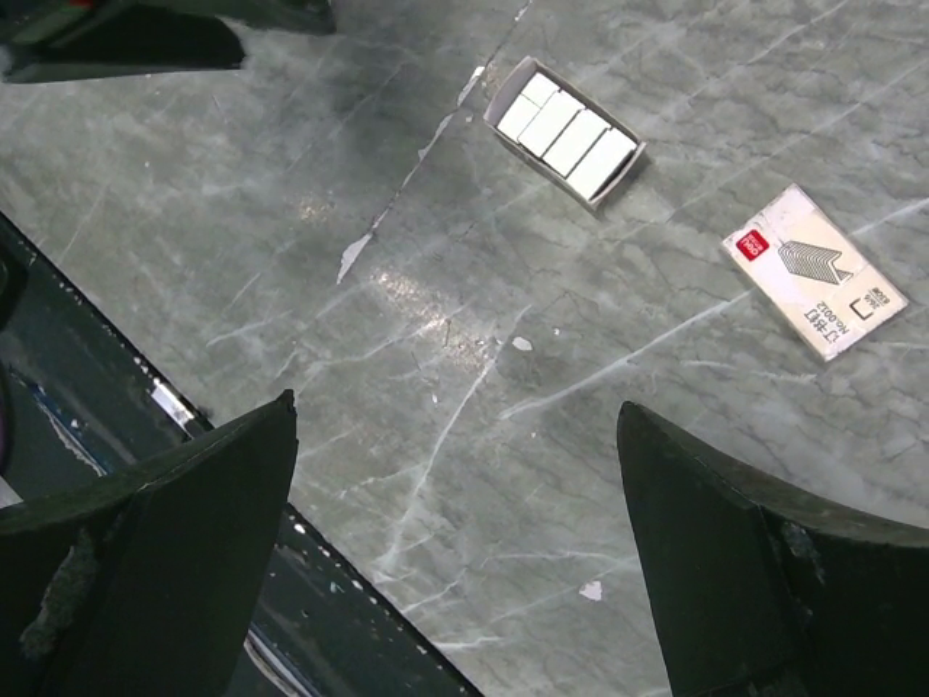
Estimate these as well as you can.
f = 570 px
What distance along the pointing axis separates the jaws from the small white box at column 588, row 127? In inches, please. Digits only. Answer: 4.7
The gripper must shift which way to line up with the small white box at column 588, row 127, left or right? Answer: right
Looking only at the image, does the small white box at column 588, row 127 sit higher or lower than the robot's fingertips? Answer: higher
